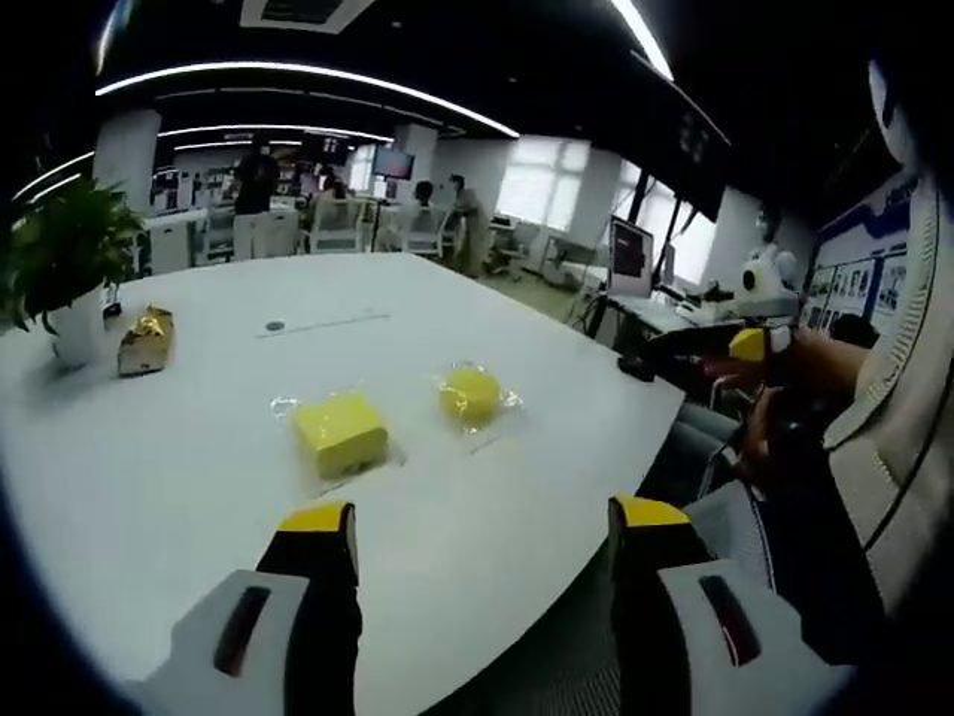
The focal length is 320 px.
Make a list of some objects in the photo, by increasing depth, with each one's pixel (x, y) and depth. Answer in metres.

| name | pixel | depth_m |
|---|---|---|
| yellow square block | [345, 433] | 0.291 |
| yellow round object | [470, 396] | 0.411 |
| computer monitor | [631, 246] | 0.917 |
| white office chair | [278, 236] | 2.375 |
| white office chair | [336, 227] | 2.476 |
| computer monitor | [321, 149] | 2.520 |
| white office chair | [419, 231] | 3.098 |
| computer monitor | [389, 163] | 3.162 |
| white office chair | [509, 246] | 4.866 |

